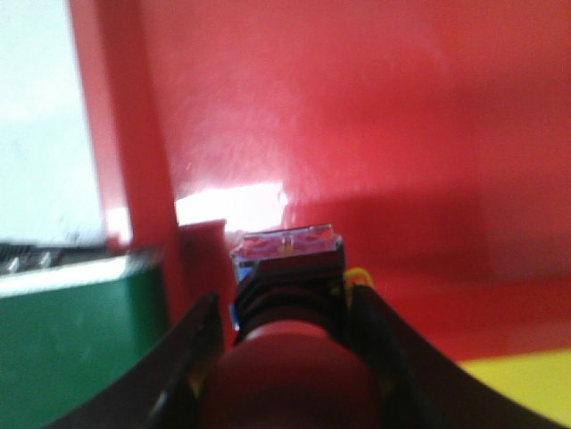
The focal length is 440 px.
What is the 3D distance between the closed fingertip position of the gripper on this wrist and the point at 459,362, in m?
0.101

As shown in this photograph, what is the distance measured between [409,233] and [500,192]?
0.148 feet

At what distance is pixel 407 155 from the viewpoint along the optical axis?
0.695 ft

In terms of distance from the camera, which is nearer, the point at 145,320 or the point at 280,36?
the point at 145,320

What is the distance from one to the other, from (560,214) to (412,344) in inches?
6.34

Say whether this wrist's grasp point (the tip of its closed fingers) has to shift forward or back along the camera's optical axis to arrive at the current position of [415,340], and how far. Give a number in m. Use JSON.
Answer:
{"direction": "back", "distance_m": 0.031}

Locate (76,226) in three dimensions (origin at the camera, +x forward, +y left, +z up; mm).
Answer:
(233, 109, -12)

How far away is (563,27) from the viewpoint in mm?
201

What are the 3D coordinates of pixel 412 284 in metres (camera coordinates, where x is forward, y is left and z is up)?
(0.213, -0.063, -0.039)

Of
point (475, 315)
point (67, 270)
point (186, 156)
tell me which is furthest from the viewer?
point (186, 156)

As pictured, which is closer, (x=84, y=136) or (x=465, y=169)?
(x=465, y=169)

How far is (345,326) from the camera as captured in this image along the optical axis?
11.3cm

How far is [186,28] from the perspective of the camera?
0.220m

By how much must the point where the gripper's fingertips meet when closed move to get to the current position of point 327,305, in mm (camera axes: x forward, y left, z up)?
(-10, -8, 7)

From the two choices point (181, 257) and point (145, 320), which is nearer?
point (145, 320)

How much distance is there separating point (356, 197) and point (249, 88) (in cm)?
7.6

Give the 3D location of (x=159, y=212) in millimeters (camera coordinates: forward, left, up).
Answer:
(217, 61, -4)

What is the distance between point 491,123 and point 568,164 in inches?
1.56

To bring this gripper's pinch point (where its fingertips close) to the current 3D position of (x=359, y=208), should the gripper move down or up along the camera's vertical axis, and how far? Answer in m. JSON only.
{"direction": "up", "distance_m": 0.030}

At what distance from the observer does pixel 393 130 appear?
0.212m

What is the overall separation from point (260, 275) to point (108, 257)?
0.081 meters

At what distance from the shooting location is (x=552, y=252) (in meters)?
0.206

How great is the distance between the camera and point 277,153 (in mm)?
219

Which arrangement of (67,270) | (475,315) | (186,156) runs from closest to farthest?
(67,270), (475,315), (186,156)

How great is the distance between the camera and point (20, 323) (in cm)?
16.3

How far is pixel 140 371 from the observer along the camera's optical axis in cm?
7.8

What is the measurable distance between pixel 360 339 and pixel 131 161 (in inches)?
5.76
